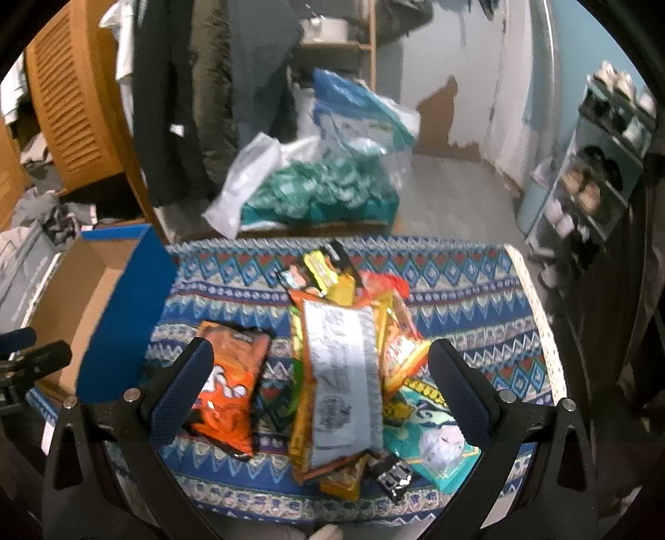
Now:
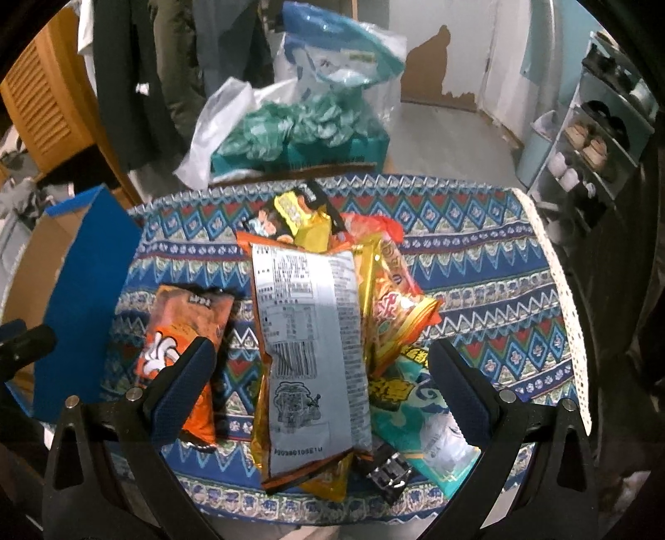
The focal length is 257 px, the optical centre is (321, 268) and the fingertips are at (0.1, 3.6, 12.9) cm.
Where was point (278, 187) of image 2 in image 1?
[305, 245]
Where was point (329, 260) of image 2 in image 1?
[357, 313]
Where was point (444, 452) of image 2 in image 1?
[438, 457]
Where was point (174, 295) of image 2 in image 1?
[217, 331]
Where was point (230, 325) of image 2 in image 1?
[265, 359]
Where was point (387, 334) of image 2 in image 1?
[394, 369]
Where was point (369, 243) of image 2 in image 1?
[384, 300]
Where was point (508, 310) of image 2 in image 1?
[495, 351]
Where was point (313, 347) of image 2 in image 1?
[347, 373]
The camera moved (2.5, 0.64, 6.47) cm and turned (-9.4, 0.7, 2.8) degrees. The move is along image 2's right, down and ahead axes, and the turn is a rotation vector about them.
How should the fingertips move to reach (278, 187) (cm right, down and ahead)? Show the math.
In image 1: (305, 245)
Lens distortion: too large to triangulate
Estimated depth ~ 33.2 cm
Right of the camera ~ -5.9 cm
Down from the camera ~ -10.9 cm
Offset = (right, down, depth) - fingertips = (-5.9, -10.9, 33.2) - (0.1, 3.6, 12.9) = (-6.0, -14.5, 20.3) cm
Between the fingers? no
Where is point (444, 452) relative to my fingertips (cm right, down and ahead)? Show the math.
In image 1: (438, 457)
Lens distortion: too large to triangulate
Estimated depth ~ 13.7 cm
Right of the camera ~ 9.1 cm
Down from the camera ~ 13.6 cm
Offset = (right, down, depth) - fingertips = (9.1, 13.6, 13.7) - (0.1, 3.6, 12.9) = (9.0, 10.0, 0.8) cm
Between the fingers? no
